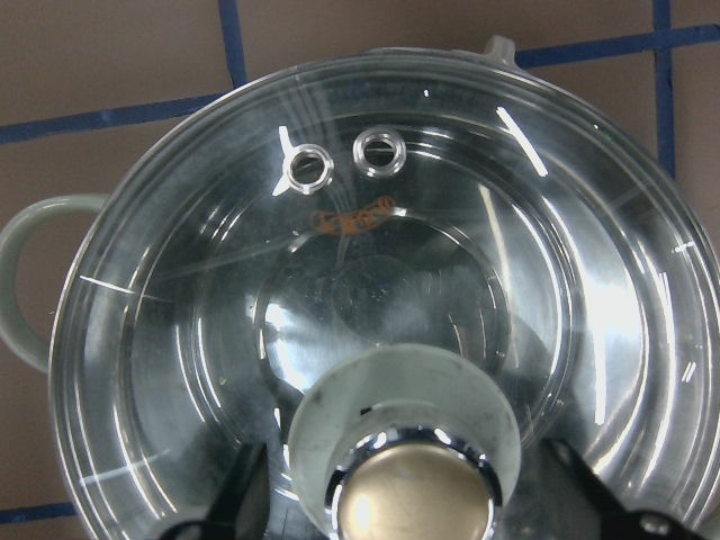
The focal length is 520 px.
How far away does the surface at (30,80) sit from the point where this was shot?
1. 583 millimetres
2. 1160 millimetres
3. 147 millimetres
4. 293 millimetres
4. 293 millimetres
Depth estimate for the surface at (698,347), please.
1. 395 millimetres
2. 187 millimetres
2. 187 millimetres
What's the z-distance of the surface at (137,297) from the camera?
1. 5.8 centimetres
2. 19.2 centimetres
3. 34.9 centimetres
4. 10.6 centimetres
2. 19.2 centimetres
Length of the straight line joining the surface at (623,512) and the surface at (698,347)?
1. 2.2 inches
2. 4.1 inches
2. 4.1 inches
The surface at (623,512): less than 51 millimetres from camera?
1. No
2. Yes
1. No
